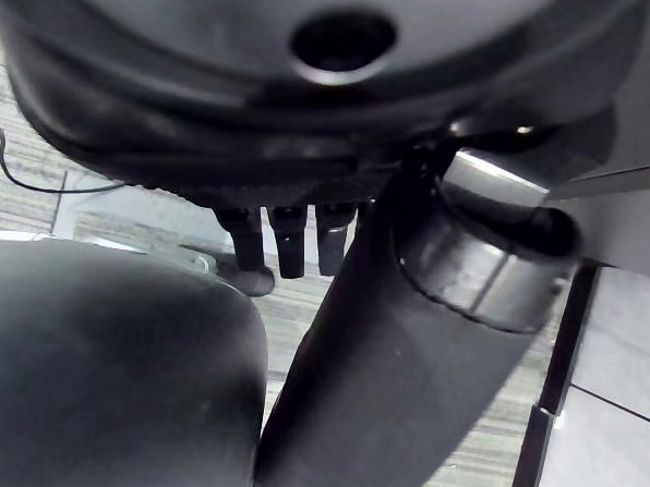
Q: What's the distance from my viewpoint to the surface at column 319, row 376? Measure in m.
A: 0.066 metres.
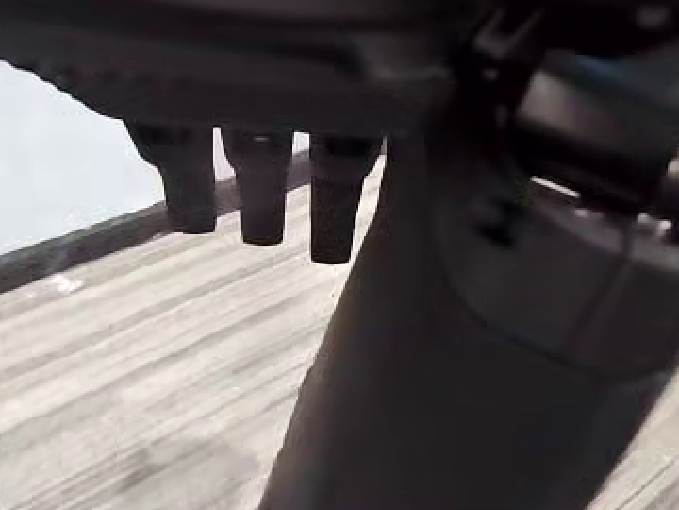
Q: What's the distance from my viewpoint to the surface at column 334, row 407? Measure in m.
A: 0.089 metres.
